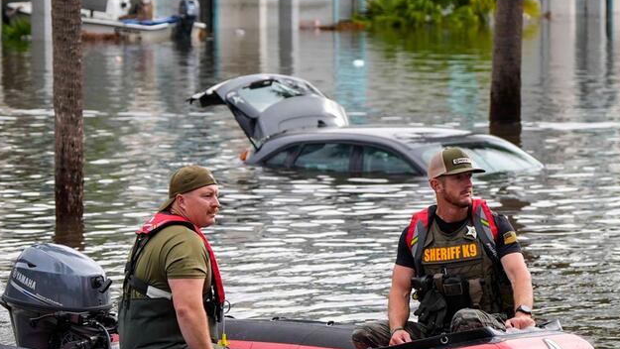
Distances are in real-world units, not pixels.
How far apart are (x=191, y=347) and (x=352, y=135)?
10.8 meters

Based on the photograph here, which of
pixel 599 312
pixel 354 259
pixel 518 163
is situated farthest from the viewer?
pixel 518 163

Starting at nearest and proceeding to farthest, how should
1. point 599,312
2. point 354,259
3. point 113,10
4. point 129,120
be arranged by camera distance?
point 599,312
point 354,259
point 129,120
point 113,10

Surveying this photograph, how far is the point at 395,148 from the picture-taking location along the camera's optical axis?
19.2 metres

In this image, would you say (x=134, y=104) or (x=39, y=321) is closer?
(x=39, y=321)

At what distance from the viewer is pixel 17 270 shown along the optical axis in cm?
1014

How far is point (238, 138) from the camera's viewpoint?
2427 centimetres

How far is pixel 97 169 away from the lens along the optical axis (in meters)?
20.8

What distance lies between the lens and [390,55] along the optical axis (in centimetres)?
4416

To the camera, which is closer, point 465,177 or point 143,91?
point 465,177

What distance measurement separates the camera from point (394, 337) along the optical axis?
9.19 meters

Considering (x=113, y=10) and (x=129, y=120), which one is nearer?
(x=129, y=120)

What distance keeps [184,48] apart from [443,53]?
25.9 feet

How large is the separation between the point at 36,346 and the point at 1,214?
23.5 feet

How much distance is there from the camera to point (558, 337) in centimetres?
894

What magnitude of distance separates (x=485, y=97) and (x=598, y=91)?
2939 mm

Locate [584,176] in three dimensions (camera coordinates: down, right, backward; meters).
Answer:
(0.03, 3.28, -19.75)

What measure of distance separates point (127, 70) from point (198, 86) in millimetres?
4823

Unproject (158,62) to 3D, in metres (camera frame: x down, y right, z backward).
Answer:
(-2.79, -3.80, -41.21)

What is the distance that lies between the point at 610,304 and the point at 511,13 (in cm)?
1202

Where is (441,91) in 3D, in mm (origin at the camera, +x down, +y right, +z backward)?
(-1604, 2555, -32025)

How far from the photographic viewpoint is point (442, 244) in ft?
30.2

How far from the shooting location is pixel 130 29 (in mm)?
50415
